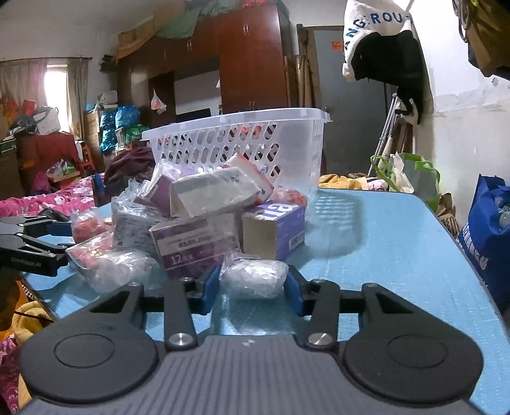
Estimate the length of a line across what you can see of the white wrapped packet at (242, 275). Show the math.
Actual span: about 3.5 cm
Edge pixels: (220, 271), (283, 285)
Span in the image = sqrt((283 - 220)^2 + (285 - 271)^2) = 65 px
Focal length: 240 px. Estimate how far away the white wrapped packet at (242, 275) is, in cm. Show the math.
Distance = focal length * actual span / span in the image = 240 * 3.5 / 65 = 12.9 cm
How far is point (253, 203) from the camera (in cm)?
20.2
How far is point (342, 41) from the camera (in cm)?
203.2
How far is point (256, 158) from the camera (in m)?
0.284
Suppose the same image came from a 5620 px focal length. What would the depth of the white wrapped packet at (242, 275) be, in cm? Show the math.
Distance = focal length * actual span / span in the image = 5620 * 3.5 / 65 = 302.6 cm
